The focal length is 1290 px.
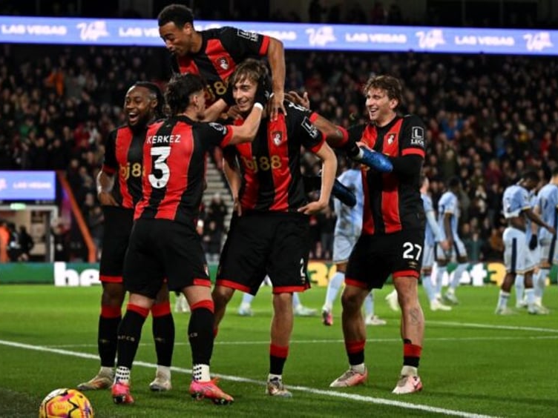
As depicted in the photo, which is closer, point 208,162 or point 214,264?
point 214,264

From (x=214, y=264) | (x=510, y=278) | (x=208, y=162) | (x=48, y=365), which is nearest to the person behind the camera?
(x=48, y=365)

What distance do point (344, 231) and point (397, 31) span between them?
2415 centimetres

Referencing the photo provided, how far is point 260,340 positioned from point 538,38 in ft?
98.3

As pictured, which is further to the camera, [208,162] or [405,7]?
[405,7]

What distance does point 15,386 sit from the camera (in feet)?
33.6

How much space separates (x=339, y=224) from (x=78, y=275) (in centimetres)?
1403

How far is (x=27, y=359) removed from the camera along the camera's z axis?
41.5 ft

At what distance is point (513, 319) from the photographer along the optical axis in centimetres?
1948

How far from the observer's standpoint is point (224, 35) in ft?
33.1

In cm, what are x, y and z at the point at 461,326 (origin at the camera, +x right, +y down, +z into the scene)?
(254, 164, 1799)

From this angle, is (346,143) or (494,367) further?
(494,367)

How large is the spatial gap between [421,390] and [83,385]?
263 cm

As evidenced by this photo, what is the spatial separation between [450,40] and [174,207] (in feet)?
112

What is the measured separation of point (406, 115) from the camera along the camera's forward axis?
10.9 meters

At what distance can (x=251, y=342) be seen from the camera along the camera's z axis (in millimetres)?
14983

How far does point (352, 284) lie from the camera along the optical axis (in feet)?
34.7

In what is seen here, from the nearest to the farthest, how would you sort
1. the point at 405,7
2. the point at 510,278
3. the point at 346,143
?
the point at 346,143 → the point at 510,278 → the point at 405,7

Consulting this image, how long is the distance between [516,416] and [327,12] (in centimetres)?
3627

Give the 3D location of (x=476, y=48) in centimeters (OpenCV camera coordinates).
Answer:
(649, -527, 4245)

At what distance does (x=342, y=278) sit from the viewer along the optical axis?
1898 cm

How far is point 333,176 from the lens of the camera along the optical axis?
9972 millimetres

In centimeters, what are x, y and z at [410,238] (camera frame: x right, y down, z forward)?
(107, 24, 1048)
